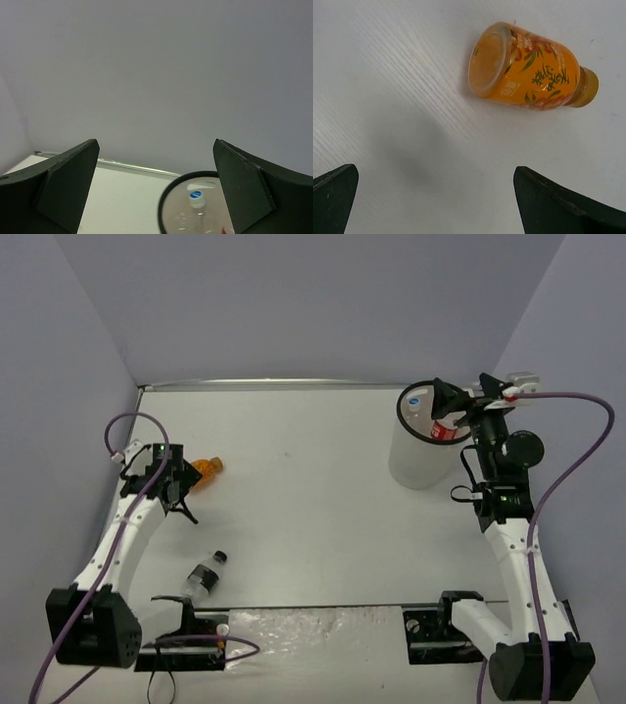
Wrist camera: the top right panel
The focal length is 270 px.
- how long is the thing, the orange bottle at pixel column 526, row 69
(in cm) Reply in plain English.
- The longest visible dimension of the orange bottle at pixel column 526, row 69 is 12.2 centimeters.
- the orange bottle at pixel column 526, row 69, width
(in cm) Reply in plain English.
- The span of the orange bottle at pixel column 526, row 69 from edge to edge is 5.8 centimeters.
